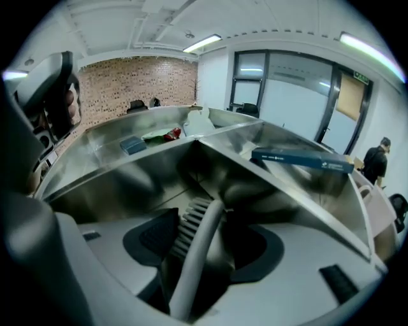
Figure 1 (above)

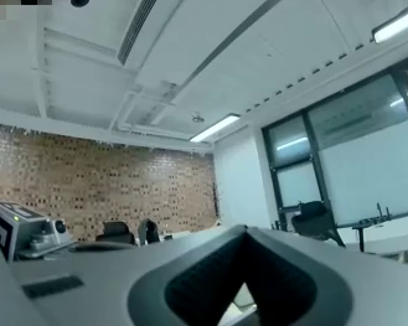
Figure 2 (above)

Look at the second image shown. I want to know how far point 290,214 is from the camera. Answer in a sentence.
The camera is 3.225 m from point 290,214.
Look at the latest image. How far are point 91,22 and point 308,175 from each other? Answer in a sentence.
They're about 3.706 m apart.
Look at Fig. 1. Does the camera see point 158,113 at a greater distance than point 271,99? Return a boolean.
false
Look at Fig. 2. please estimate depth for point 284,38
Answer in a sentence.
Its depth is about 1.761 m.
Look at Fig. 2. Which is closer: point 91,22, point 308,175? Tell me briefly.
Should be point 91,22.
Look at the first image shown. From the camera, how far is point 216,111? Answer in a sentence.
It's 0.337 m away.
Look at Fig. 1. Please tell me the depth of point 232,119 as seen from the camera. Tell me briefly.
0.305 m.
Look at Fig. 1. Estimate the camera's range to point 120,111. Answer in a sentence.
That's 2.194 m.
